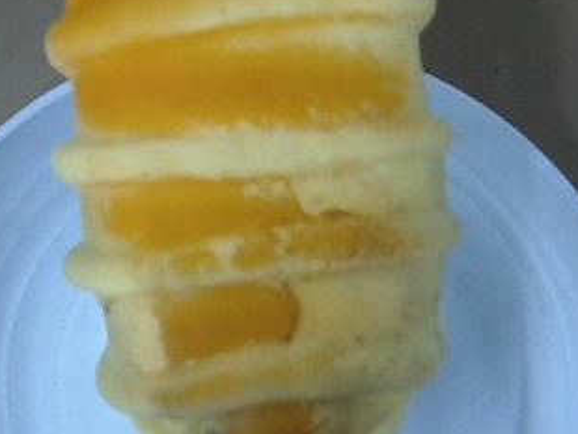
How far back from the lens is the spot at pixel x=271, y=92?
A) 3.5 cm
B) 6.7 cm
C) 12.9 cm
D) 24.7 cm
-> C)
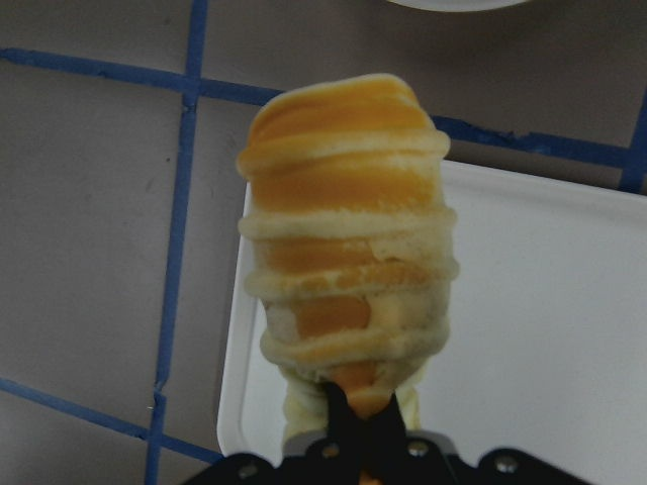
How far back from the lens is the spot at pixel x=292, y=314?
A) 13.7 cm
B) 9.8 cm
C) 19.3 cm
D) 6.9 cm
-> A)
